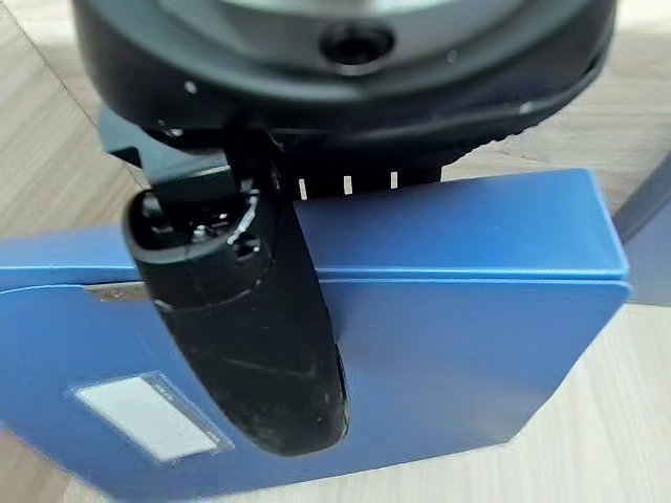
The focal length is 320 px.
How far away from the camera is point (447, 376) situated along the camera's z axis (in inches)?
4.82

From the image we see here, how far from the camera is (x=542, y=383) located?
0.417 ft

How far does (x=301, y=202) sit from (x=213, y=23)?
5.9cm

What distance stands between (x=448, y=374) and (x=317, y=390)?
2.54 inches

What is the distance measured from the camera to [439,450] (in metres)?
0.186

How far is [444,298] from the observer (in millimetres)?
90

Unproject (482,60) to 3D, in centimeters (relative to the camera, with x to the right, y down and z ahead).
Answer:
(2.0, -2.7, 4.3)

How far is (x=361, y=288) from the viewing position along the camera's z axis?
0.285 ft

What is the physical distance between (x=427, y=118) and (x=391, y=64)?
11 millimetres

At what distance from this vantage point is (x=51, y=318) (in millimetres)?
98

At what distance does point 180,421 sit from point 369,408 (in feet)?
0.290

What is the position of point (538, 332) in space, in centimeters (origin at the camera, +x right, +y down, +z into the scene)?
(6.5, 2.3, 10.1)

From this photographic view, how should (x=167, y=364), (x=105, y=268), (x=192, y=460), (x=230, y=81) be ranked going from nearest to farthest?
(x=230, y=81) < (x=105, y=268) < (x=167, y=364) < (x=192, y=460)

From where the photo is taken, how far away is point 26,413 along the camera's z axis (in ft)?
0.451

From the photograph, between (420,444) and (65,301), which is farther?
(420,444)

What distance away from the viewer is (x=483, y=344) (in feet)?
0.347

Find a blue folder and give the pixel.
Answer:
(473, 313)

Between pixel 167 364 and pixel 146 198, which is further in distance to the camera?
pixel 167 364
